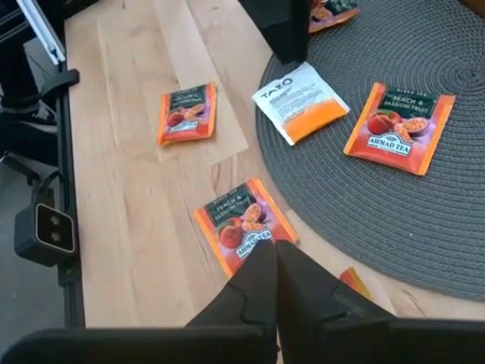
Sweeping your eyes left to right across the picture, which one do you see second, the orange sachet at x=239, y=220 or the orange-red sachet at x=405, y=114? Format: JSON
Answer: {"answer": "the orange-red sachet"}
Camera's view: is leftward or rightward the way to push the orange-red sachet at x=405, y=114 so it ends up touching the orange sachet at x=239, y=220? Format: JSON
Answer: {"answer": "leftward"}
